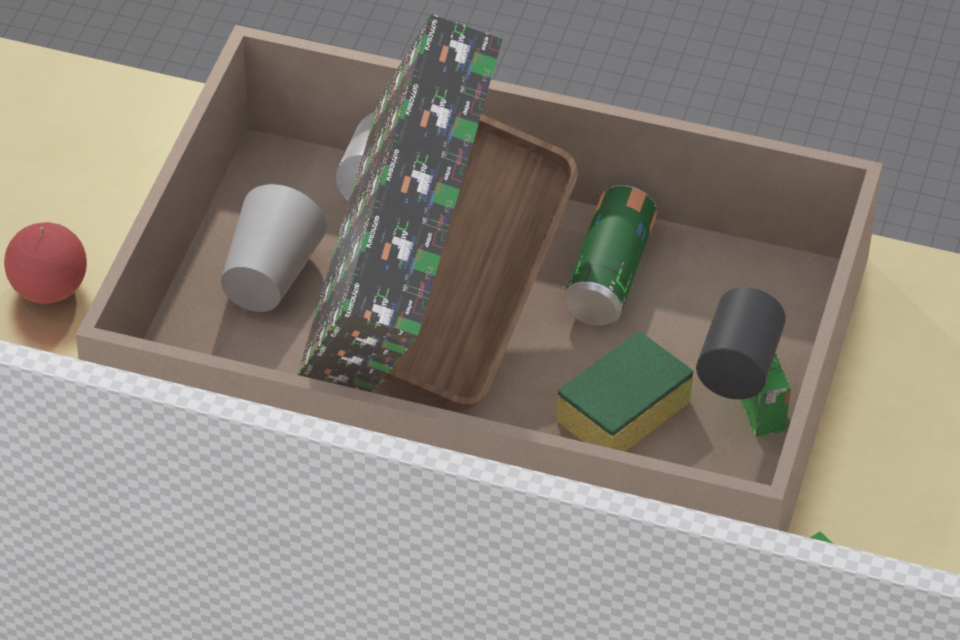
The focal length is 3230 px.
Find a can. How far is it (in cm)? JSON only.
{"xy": [610, 255], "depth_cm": 283.9}
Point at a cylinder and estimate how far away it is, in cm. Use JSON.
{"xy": [741, 343], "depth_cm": 268.2}
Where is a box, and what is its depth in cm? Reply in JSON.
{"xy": [401, 206], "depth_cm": 255.8}
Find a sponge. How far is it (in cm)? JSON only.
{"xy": [625, 394], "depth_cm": 274.4}
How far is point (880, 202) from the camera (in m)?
4.07
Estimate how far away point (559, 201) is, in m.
2.82
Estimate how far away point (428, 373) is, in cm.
278.3
